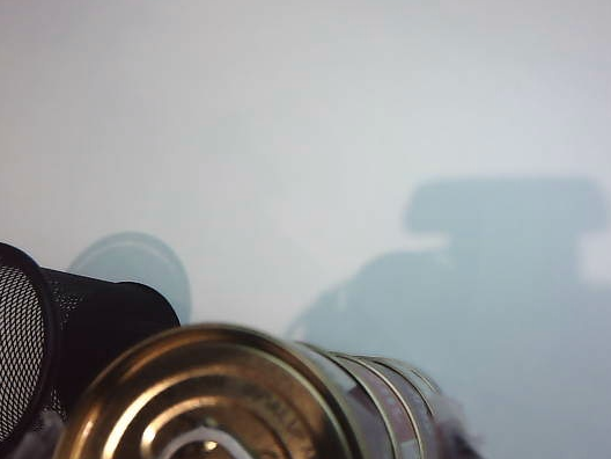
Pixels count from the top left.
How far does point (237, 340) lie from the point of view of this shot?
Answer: Approximately 9.1 cm.
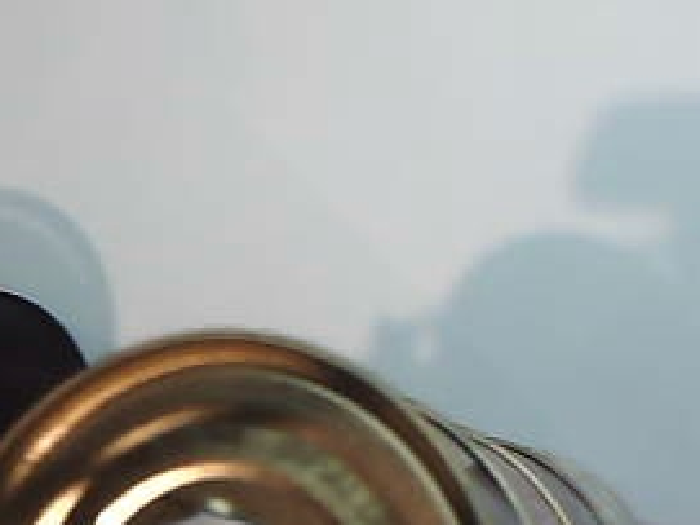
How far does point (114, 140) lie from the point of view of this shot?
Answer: Approximately 33.1 cm.
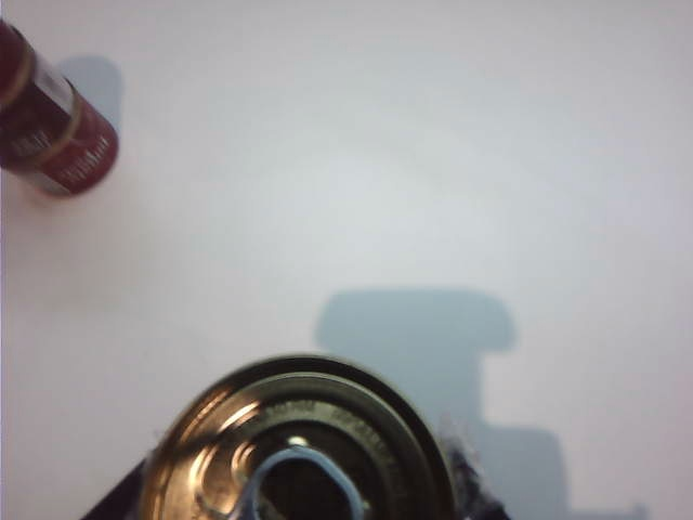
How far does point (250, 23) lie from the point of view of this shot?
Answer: Approximately 30.4 cm.
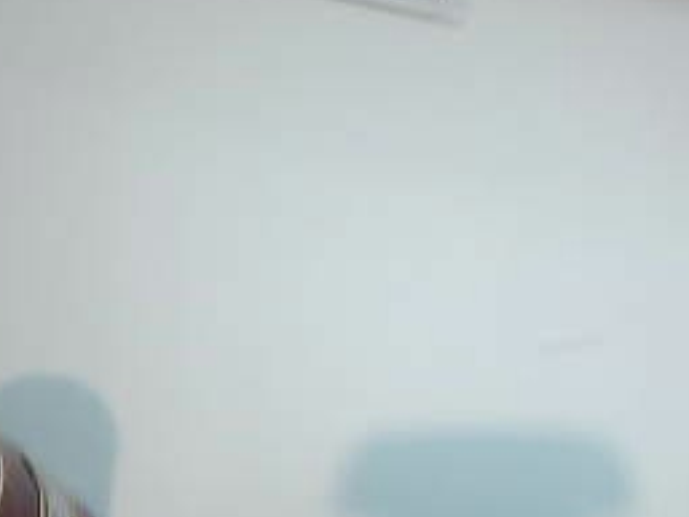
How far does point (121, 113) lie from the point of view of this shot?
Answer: Approximately 48.8 cm.
